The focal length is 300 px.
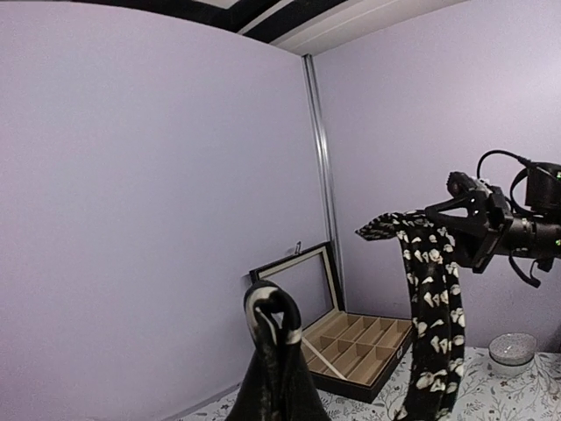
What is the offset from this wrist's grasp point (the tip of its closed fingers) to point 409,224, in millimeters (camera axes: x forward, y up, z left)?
(243, 29, -159)

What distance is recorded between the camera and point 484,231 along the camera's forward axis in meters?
0.279

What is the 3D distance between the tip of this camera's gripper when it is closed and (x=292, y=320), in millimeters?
19

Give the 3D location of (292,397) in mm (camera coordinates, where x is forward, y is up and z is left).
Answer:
(63, -47, -4)

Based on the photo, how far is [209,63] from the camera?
69.3 centimetres

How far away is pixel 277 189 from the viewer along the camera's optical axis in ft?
2.724

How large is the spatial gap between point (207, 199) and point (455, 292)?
54.1 cm

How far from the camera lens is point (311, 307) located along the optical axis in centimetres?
88.2

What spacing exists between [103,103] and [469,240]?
2.176ft

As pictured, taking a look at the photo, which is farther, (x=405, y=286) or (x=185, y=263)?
(x=405, y=286)

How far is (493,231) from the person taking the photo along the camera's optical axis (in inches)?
10.86

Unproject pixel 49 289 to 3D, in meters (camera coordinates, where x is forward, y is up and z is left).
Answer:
(0.418, -0.151, 0.413)

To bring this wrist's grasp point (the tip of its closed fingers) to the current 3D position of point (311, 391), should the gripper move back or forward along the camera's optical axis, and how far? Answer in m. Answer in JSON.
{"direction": "back", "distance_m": 0.028}

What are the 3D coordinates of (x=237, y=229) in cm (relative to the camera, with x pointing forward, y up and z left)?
(72.8, -5.7, 9.8)

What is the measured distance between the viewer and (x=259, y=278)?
0.703 m

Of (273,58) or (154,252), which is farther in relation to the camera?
(273,58)

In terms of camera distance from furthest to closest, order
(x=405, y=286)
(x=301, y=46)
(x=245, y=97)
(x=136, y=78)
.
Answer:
(x=301, y=46) > (x=405, y=286) > (x=245, y=97) > (x=136, y=78)

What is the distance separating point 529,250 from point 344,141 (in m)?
0.705

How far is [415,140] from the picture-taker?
0.757 meters

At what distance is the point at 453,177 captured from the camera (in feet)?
1.243

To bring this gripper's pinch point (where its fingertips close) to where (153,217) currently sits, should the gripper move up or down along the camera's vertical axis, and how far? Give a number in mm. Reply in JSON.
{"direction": "up", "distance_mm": 28}

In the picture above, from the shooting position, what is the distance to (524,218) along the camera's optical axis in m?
0.287

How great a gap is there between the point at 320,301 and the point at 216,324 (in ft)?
1.245

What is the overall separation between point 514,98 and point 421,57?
284 mm

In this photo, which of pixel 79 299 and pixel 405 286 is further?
pixel 405 286

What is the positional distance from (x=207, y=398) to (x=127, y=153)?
59.3 cm

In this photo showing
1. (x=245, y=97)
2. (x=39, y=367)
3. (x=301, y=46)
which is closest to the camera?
(x=39, y=367)
